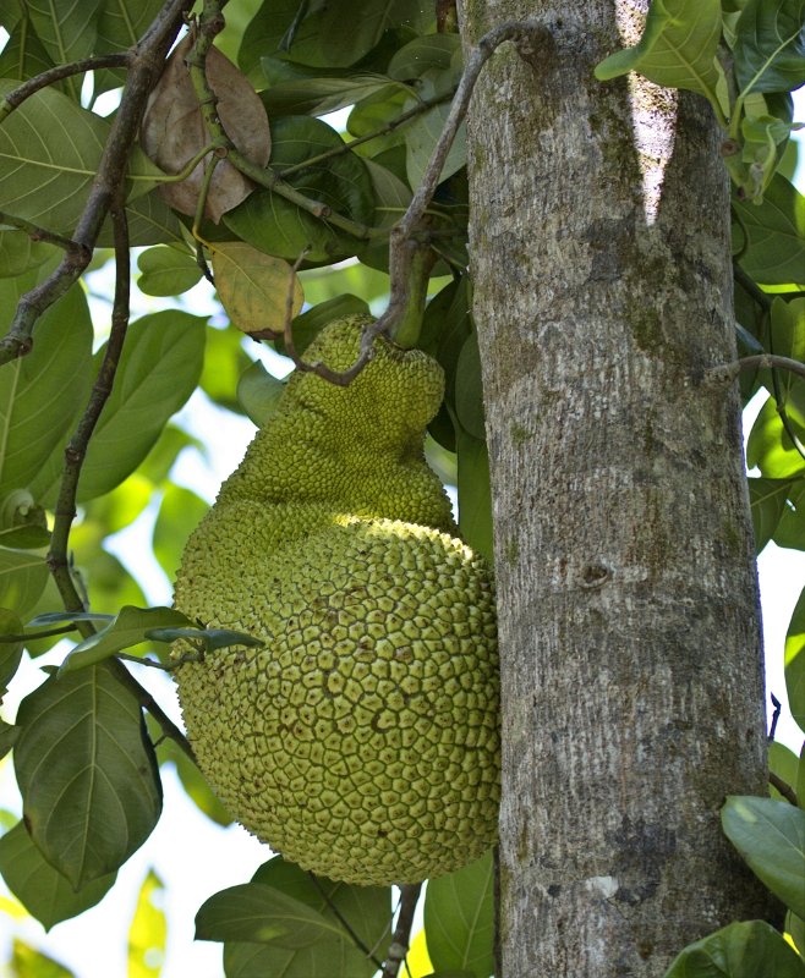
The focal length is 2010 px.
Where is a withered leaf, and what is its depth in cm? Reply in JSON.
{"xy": [191, 132], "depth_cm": 147.4}
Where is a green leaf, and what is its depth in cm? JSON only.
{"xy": [87, 773], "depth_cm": 145.7}
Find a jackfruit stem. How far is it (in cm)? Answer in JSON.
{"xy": [411, 292], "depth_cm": 148.8}
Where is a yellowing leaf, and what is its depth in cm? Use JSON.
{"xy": [253, 286], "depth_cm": 150.4}
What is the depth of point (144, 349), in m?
1.665
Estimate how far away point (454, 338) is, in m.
1.580
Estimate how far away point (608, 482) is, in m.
1.143
